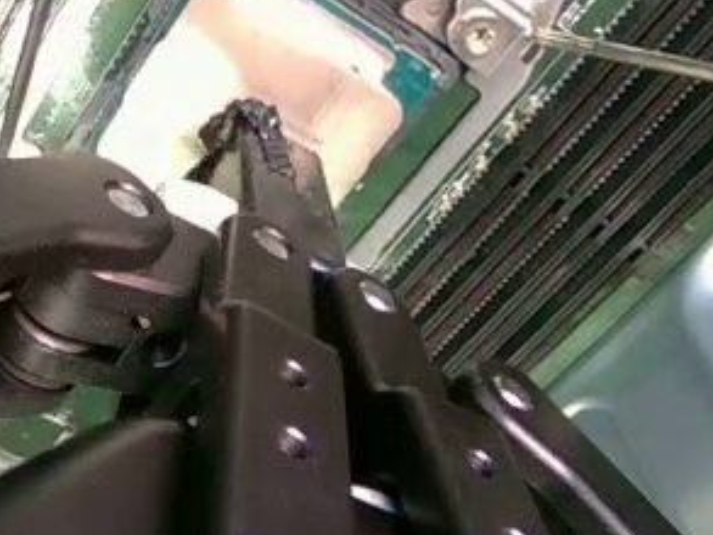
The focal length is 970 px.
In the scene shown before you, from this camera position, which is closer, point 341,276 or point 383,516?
point 383,516

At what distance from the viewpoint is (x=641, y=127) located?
0.18m

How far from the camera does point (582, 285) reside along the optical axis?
0.666ft

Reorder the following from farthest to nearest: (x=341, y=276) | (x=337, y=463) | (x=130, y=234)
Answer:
1. (x=341, y=276)
2. (x=130, y=234)
3. (x=337, y=463)

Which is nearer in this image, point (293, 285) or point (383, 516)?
point (383, 516)

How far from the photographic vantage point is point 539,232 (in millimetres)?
193

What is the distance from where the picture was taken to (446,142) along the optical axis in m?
0.18

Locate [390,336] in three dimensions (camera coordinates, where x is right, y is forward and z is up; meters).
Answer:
(0.004, 0.128, -0.009)

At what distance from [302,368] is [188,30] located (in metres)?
0.08

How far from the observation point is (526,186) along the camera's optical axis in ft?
0.62

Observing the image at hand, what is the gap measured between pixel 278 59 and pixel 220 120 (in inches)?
0.56

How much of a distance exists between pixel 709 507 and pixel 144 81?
121mm

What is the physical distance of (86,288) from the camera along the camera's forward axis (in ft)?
0.35

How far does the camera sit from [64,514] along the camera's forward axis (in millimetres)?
72

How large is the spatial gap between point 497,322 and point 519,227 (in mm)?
24

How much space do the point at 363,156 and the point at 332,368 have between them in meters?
0.08

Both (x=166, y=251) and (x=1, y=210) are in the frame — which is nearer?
(x=1, y=210)

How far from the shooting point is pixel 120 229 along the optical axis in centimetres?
10.7

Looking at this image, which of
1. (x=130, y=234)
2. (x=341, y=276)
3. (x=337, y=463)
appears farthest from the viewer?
(x=341, y=276)

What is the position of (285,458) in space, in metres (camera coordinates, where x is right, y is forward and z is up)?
(-0.006, 0.083, -0.016)

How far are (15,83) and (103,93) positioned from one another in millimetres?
16

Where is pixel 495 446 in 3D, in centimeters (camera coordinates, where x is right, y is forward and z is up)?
(1.5, 10.9, -1.9)

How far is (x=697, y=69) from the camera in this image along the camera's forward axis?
13.9cm
